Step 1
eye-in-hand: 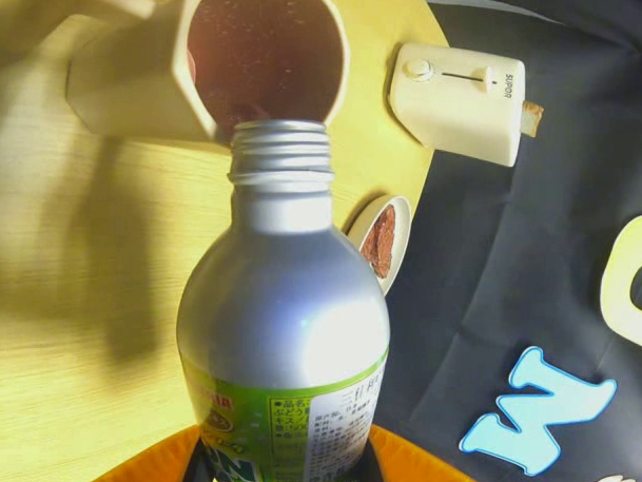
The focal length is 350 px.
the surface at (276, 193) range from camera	8.4 cm
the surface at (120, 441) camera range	22.8 cm
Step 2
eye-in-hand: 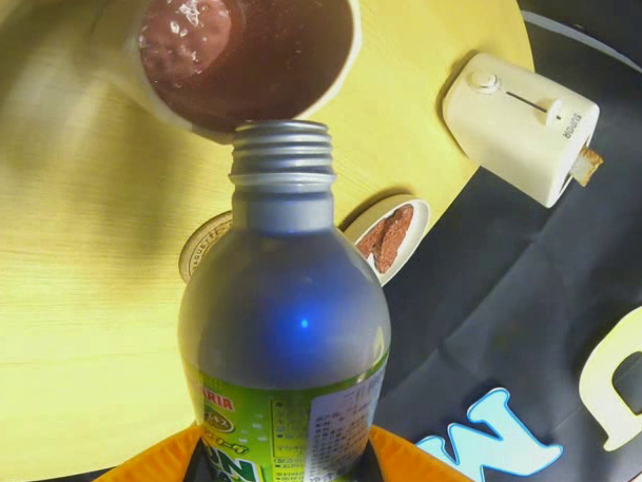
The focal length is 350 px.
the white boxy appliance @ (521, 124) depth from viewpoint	31.2 cm
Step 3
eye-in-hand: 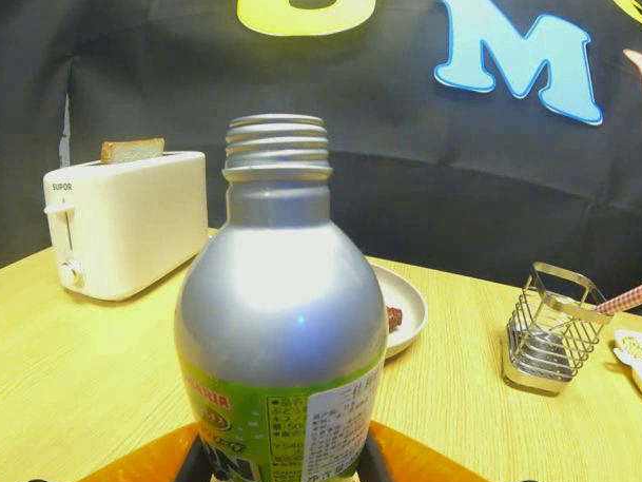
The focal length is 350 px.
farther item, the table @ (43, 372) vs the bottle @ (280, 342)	the table
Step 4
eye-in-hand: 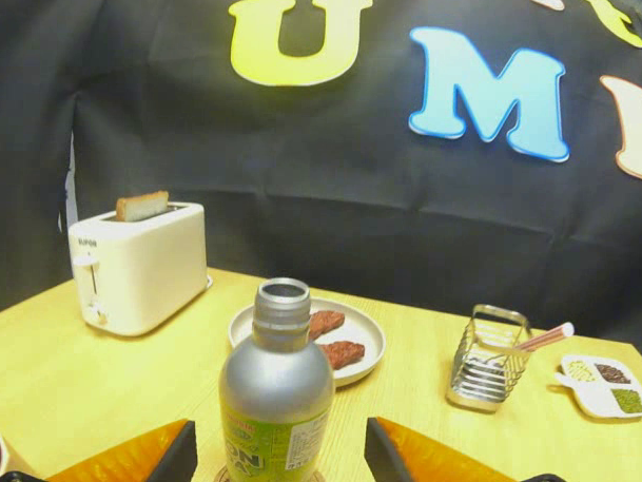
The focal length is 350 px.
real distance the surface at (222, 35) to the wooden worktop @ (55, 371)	81.9 cm
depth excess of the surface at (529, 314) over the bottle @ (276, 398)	45.3 cm
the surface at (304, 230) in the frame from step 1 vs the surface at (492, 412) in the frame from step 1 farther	the surface at (492, 412) in the frame from step 1
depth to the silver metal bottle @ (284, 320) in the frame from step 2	7.5 cm
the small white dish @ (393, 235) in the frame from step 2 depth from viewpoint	49.9 cm
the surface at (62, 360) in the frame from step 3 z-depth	23.2 cm
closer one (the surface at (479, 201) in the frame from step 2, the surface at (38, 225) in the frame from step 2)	the surface at (38, 225) in the frame from step 2
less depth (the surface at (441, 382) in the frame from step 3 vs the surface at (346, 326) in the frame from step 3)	the surface at (346, 326) in the frame from step 3
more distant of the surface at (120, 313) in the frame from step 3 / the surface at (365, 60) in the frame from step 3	the surface at (365, 60) in the frame from step 3
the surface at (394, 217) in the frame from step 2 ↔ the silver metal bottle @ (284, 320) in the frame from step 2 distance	41.2 cm
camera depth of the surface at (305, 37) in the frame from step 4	60.3 cm
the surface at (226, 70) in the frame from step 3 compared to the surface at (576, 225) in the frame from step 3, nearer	the surface at (576, 225) in the frame from step 3
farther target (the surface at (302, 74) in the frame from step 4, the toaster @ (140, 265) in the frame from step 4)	the surface at (302, 74) in the frame from step 4
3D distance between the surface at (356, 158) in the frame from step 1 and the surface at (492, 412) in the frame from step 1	65.7 cm
